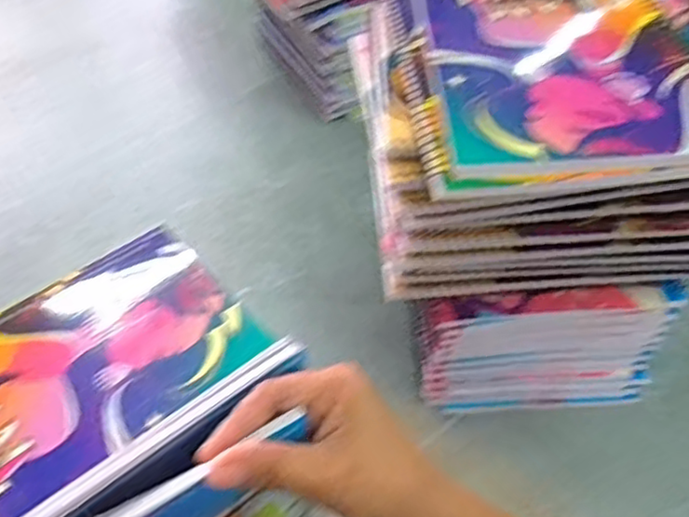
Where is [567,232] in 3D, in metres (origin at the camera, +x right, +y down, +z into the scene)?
(0.129, -0.015, 0.384)

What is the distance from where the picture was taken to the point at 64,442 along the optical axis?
1.289ft

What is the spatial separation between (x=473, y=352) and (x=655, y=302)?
0.394 ft

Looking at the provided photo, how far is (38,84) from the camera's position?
31.63 inches

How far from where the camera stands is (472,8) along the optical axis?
0.42 m

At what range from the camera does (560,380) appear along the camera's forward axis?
1.577 feet

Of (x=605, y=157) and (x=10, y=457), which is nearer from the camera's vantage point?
(x=605, y=157)

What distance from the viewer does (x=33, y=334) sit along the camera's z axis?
440 millimetres

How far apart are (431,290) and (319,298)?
0.561 feet

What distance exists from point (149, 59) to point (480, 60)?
1.831 ft

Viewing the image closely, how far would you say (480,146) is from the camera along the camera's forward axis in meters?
0.33

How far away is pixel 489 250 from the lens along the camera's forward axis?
1.272 feet

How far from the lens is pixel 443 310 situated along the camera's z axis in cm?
43.0

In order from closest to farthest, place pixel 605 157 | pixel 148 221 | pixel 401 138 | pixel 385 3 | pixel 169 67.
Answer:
pixel 605 157
pixel 401 138
pixel 385 3
pixel 148 221
pixel 169 67

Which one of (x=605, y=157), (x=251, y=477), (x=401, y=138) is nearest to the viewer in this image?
(x=251, y=477)

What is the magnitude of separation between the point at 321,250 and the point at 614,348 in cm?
25.6

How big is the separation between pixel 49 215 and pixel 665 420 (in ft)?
1.89

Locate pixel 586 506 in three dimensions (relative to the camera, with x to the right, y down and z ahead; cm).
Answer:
(16.1, 16.5, 44.4)

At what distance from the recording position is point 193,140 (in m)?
0.73

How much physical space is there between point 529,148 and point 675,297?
18.5 centimetres

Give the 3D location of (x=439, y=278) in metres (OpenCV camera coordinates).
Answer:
(0.059, 0.013, 0.410)

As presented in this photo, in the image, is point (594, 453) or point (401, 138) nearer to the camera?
point (401, 138)
